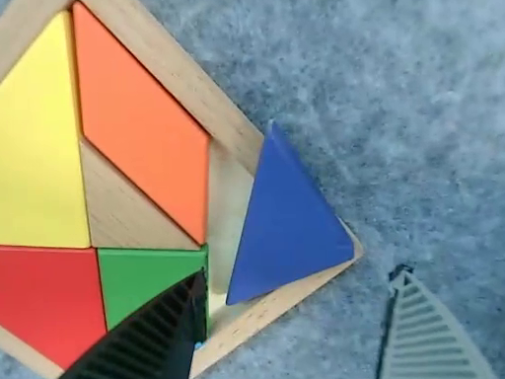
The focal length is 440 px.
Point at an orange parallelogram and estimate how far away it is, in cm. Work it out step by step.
Position in the image: (139, 124)
Endpoints: (105, 156), (169, 94)
Apparent size = sqrt((169 - 105)**2 + (156 - 94)**2) = 89 px
True size ~ 2.6 cm
Depth = focal length * true size / apparent size = 440 * 2.6 / 89 = 12.9 cm
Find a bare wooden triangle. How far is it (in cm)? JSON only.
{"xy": [129, 213], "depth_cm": 13.5}
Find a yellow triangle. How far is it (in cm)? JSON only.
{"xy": [11, 170], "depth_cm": 13.1}
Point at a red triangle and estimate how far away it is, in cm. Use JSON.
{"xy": [21, 288], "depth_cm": 14.8}
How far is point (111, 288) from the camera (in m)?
0.147
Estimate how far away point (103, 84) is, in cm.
12.0
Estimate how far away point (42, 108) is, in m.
0.123
